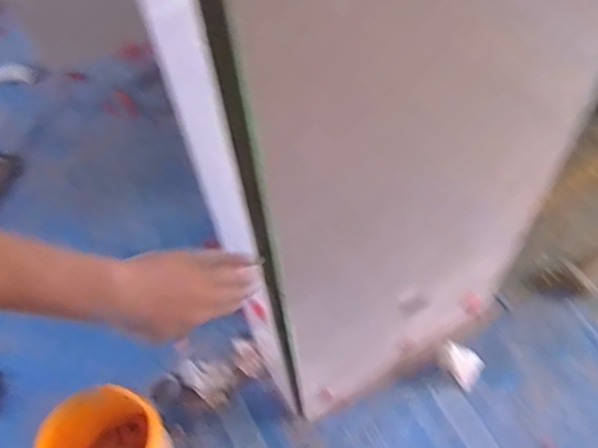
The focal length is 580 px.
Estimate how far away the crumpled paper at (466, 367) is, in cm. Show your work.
Opposite edges: (466, 347), (466, 391)
True span: about 11.4 cm
Span in the image = 391 - 347 = 44 px
Distance from the camera = focal length * true span / span in the image = 580 * 11.4 / 44 = 150.3 cm
